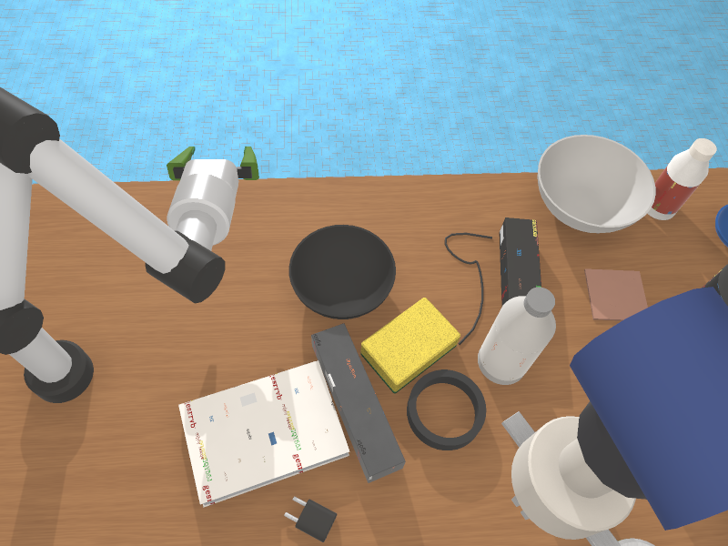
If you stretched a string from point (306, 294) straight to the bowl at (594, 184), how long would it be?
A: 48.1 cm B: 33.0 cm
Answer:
A: 48.1 cm
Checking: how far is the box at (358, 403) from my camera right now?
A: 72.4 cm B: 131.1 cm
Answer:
A: 72.4 cm
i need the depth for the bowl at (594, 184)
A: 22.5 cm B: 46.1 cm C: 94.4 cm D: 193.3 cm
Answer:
C: 94.4 cm
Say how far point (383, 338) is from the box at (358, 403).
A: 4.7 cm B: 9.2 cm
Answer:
B: 9.2 cm
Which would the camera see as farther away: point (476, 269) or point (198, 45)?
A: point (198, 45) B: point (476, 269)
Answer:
A: point (198, 45)
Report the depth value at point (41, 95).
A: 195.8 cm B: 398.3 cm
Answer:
A: 195.8 cm
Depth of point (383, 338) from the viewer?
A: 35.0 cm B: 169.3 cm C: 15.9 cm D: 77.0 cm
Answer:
D: 77.0 cm
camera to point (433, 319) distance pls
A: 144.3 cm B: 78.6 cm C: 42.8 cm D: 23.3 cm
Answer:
B: 78.6 cm
